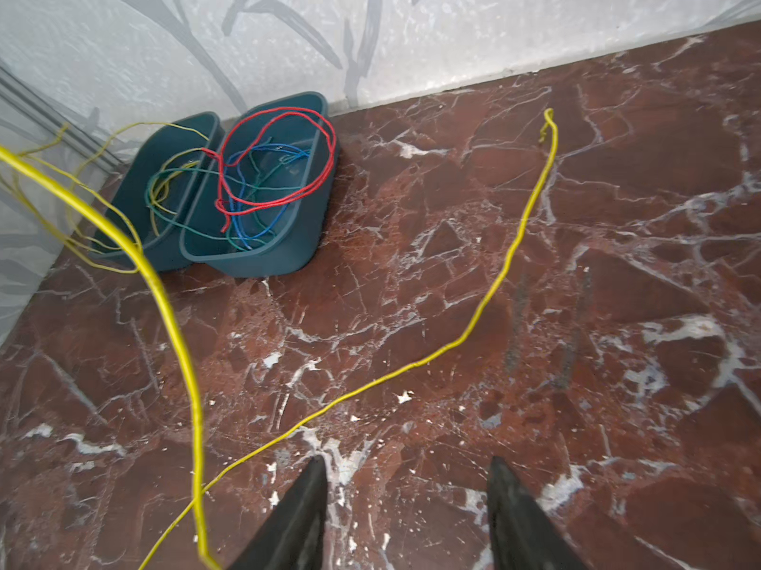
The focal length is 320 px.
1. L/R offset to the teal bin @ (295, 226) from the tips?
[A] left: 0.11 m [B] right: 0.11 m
A
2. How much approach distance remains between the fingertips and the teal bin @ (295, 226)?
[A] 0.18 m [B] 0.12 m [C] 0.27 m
C
